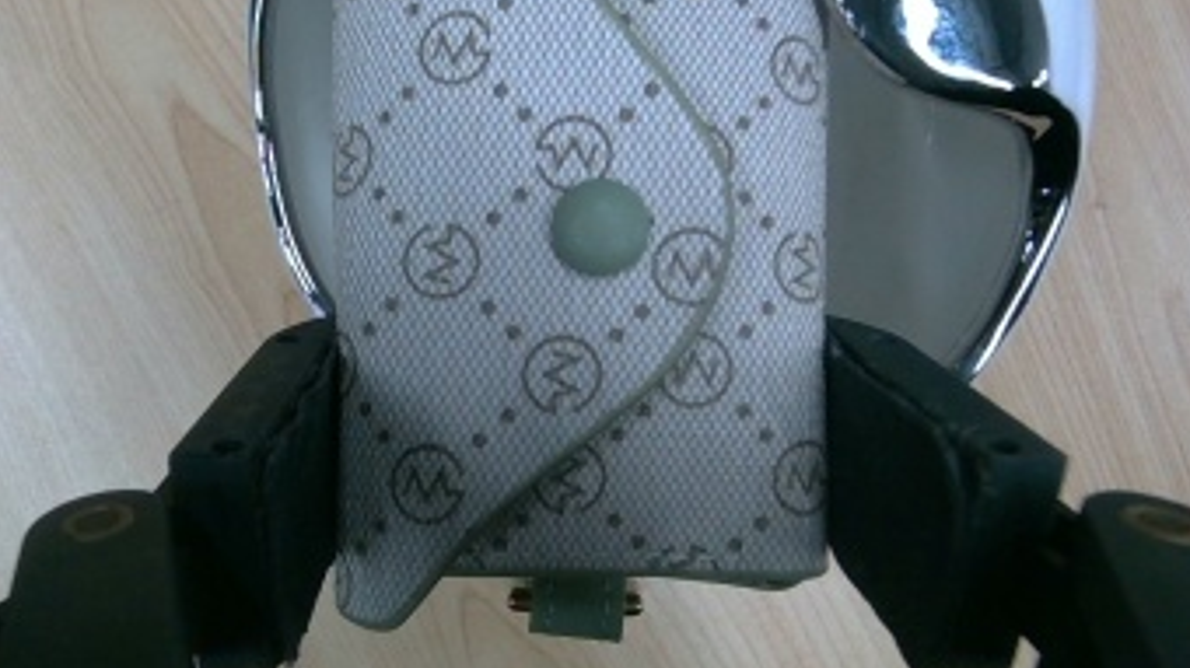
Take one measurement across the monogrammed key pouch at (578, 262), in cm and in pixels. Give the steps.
Actual size: about 5.4 cm
Endpoints: (337, 262), (824, 262)
Size in the image = 824 - 337 = 487 px
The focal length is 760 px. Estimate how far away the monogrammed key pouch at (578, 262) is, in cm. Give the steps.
Distance = focal length * actual size / size in the image = 760 * 5.4 / 487 = 8.4 cm
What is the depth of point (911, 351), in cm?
8.5
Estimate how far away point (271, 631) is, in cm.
7.1
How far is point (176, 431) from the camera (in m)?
0.21
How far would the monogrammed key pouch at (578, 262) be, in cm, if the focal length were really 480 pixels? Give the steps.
Distance = focal length * actual size / size in the image = 480 * 5.4 / 487 = 5.3 cm
